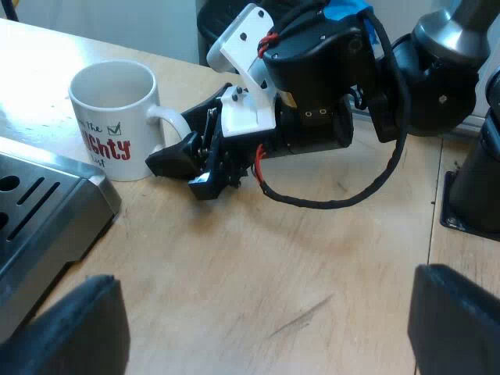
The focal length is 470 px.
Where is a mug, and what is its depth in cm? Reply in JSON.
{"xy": [109, 117], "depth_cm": 42.4}
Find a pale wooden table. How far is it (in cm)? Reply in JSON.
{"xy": [258, 273], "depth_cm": 42.3}
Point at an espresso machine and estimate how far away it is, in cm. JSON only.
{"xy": [55, 219], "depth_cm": 38.3}
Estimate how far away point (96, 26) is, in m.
1.468
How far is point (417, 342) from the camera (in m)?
0.117
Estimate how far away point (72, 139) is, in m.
0.531
